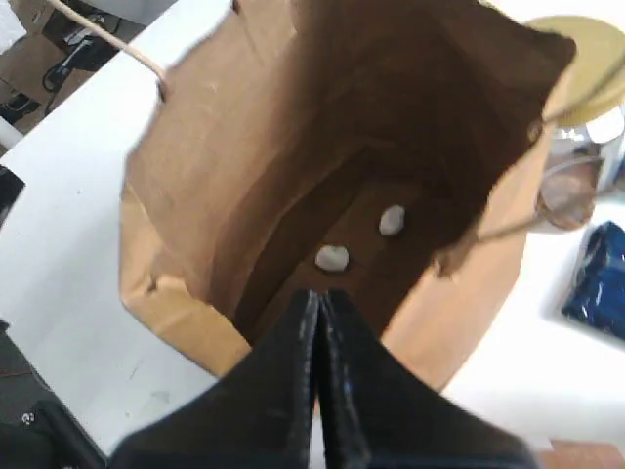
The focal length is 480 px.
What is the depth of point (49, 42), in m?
2.02
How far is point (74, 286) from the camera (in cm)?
52.5
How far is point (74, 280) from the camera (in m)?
0.53
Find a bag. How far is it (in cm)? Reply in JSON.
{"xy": [319, 114], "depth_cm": 36.9}
